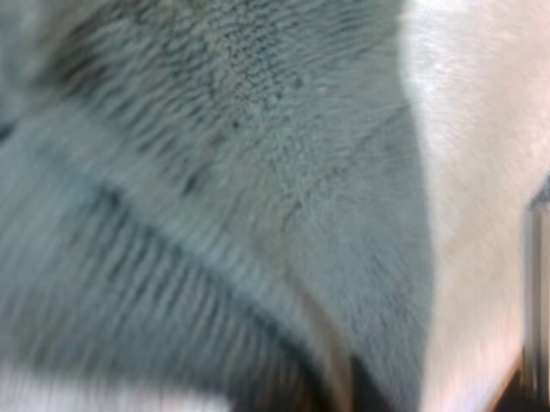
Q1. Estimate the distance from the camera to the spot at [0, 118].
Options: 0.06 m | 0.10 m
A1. 0.10 m

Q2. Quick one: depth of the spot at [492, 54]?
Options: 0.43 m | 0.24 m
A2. 0.24 m

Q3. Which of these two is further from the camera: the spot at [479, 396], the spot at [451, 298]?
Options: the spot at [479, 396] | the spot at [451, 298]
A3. the spot at [479, 396]

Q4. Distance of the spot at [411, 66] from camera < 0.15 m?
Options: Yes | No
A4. No

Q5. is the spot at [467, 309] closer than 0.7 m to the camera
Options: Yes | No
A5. Yes

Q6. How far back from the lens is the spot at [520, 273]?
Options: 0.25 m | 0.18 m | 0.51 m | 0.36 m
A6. 0.36 m

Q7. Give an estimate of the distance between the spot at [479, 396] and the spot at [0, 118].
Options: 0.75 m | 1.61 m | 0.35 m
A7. 0.35 m

